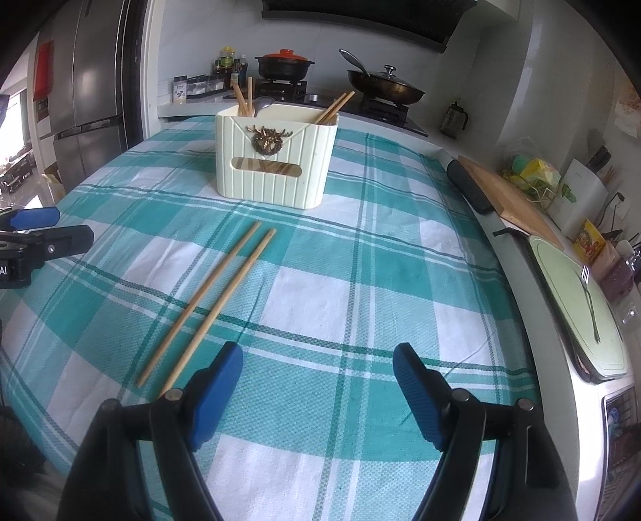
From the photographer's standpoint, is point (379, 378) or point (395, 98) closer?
point (379, 378)

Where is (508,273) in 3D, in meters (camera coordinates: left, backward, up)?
(-0.296, -0.296, 0.006)

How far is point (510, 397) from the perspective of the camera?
7.18 inches

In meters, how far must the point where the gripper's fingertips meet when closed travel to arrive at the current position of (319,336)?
0.08

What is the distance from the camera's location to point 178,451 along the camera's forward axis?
4.5 centimetres

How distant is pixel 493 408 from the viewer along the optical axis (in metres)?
0.06

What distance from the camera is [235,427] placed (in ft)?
0.48

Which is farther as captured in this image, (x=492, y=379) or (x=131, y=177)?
(x=131, y=177)

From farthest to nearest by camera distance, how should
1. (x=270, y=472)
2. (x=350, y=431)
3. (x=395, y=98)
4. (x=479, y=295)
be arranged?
(x=395, y=98)
(x=479, y=295)
(x=350, y=431)
(x=270, y=472)

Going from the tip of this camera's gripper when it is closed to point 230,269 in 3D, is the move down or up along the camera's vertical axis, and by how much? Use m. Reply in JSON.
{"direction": "up", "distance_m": 0.045}

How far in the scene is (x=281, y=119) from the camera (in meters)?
0.34

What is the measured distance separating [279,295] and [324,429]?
12.8 cm

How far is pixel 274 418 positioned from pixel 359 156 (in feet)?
1.79

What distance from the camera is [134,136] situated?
0.64 m

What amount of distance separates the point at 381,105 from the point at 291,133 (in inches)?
29.38

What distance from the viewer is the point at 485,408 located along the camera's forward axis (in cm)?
6.0

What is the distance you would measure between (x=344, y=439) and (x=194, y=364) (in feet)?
0.42

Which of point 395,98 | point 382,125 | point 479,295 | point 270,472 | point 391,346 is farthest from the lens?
point 395,98

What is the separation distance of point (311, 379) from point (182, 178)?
0.38m

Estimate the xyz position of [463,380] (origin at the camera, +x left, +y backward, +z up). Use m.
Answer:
(-0.145, -0.196, -0.101)

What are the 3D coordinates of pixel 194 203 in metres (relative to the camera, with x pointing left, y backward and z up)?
(0.174, -0.309, 0.105)

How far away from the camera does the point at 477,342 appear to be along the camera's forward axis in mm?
228

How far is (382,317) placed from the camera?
233mm

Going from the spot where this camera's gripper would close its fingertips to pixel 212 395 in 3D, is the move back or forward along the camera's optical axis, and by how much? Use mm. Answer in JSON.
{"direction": "back", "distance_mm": 53}

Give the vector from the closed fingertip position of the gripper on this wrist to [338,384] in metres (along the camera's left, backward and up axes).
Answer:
(-0.017, -0.055, -0.049)

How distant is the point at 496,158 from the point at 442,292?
76.5 cm
